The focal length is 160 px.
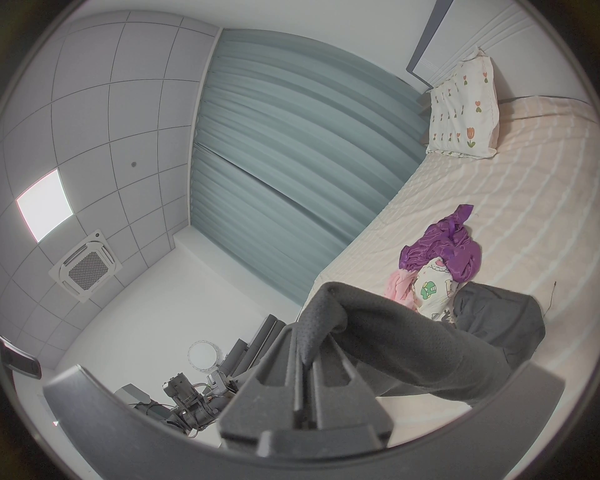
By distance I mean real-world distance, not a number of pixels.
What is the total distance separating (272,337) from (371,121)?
3076mm

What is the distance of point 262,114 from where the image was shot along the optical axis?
140.9 cm

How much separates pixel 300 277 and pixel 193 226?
2428 mm

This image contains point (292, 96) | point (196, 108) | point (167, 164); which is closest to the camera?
point (292, 96)

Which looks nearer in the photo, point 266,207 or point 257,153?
point 257,153

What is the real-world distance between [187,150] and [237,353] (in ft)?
10.21

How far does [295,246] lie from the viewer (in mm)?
2210

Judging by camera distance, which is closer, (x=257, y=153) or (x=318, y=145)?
(x=318, y=145)

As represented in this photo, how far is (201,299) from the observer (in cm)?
257.0

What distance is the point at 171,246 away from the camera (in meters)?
2.80

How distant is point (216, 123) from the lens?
163.1 centimetres

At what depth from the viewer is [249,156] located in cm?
173.9

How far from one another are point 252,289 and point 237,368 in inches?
52.36

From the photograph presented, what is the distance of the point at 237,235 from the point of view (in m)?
2.57

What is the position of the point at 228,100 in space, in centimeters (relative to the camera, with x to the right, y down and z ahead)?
(-82.2, -161.8, 141.6)

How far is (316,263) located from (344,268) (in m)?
1.02

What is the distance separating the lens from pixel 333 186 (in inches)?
62.02

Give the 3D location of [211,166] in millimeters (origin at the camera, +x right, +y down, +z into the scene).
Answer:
(-1256, -1050, 2023)

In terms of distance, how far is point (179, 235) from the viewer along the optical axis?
2771 millimetres

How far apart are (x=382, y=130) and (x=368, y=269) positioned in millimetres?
1195

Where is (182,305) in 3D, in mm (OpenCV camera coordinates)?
(-2073, 1149, 2362)

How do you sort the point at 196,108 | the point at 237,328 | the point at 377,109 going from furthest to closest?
the point at 237,328
the point at 196,108
the point at 377,109

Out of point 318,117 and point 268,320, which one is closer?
point 318,117
